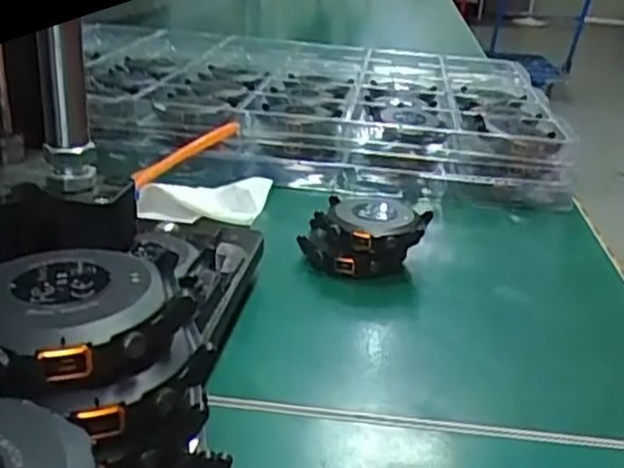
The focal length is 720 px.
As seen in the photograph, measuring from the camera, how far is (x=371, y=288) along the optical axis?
13.62 inches

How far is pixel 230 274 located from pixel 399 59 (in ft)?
1.53

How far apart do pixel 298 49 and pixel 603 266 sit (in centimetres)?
39.9

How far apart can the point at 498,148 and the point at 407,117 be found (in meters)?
0.07

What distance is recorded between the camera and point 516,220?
455 millimetres

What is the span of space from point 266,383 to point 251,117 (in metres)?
0.20

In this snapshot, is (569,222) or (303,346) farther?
(569,222)

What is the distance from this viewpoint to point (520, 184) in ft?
1.50

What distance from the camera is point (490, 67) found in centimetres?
72.2

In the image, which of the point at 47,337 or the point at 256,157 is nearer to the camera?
the point at 47,337

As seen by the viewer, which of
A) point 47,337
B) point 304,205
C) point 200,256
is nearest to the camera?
point 47,337

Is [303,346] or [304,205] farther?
[304,205]

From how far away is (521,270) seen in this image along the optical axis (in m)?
0.39

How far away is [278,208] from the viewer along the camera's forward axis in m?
0.46

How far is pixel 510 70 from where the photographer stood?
682 millimetres

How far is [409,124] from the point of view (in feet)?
1.54

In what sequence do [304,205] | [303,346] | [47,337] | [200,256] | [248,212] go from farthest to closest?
[304,205] → [248,212] → [303,346] → [200,256] → [47,337]

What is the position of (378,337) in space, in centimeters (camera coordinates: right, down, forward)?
(2.9, 4.4, 30.8)

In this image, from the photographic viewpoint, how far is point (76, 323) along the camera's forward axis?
0.15 metres

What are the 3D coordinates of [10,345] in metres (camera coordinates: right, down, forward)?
(-0.061, 0.022, 0.148)

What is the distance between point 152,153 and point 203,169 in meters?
0.04

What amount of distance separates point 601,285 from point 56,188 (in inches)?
10.58

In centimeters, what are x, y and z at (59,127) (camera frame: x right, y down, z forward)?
(-9.1, -3.9, 26.4)
